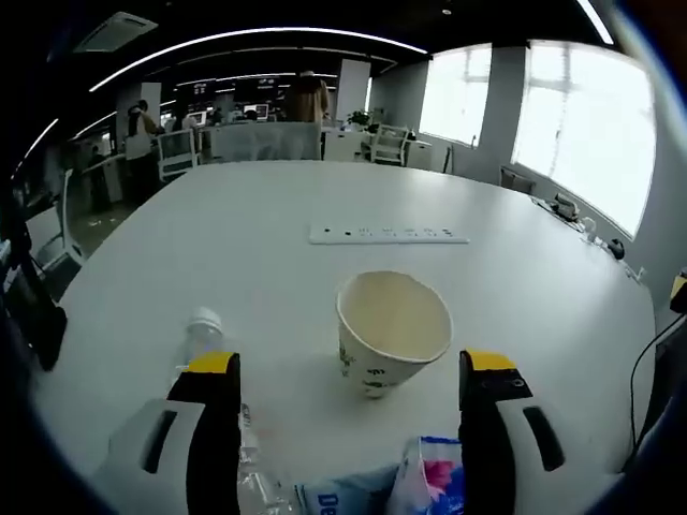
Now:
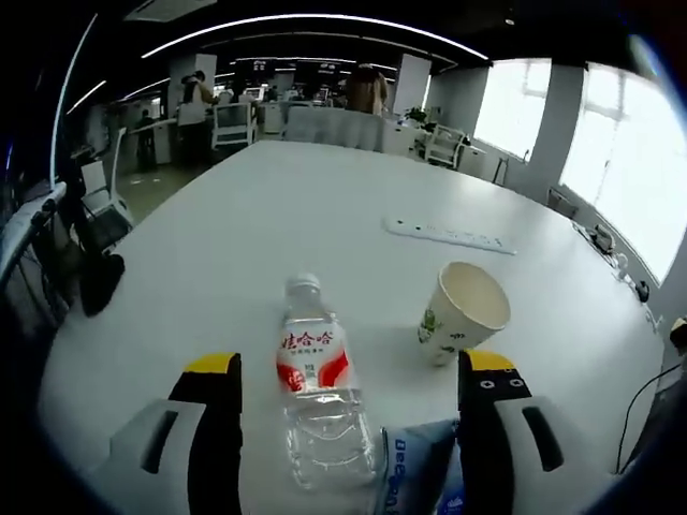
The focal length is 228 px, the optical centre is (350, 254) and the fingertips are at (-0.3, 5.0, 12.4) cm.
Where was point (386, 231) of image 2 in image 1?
[310, 242]
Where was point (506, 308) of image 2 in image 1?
[444, 321]
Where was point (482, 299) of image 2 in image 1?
[411, 314]
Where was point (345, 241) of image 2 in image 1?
[264, 263]
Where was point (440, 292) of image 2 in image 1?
[342, 322]
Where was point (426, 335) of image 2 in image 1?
[345, 368]
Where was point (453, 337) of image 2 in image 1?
[372, 373]
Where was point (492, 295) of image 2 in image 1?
[422, 307]
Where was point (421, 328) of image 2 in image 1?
[340, 359]
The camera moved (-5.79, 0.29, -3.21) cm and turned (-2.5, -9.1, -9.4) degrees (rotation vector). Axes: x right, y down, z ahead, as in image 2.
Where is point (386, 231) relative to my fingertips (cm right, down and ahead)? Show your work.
In image 1: (310, 242)
Lens distortion: small
Corrected for the turn = (310, 242) rotated by (2.5, 9.1, 9.4) degrees = (350, 229)
Parallax in x = 350 - 386 = -36 px
Pixels from centre = 350 - 350 = 0 px
Depth = (focal length * move right - pixels from centre * move ahead) / parallax = (228 * (-5.79) - 0 * (-3.21)) / (-36) = (-1320.12 - 0) / (-36) = -1320.12 / (-36) = 36.7 cm
Right of the camera ≈ 6.0 cm
Down from the camera ≈ -3.9 cm
Offset = (right, down, depth) - fingertips = (6.0, -3.9, 36.7) - (-0.3, 5.0, 12.4) = (6.3, -8.9, 24.3) cm
If I closed now, would that point be between the fingertips? no
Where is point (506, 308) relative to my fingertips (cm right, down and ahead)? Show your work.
In image 1: (444, 321)
Lens distortion: too large to triangulate
Depth ≈ 15.0 cm
Right of the camera ≈ 12.7 cm
Down from the camera ≈ 4.4 cm
Offset = (right, down, depth) - fingertips = (12.7, 4.4, 15.0) - (-0.3, 5.0, 12.4) = (13.0, -0.6, 2.6) cm
If I closed now, would that point be between the fingertips? no
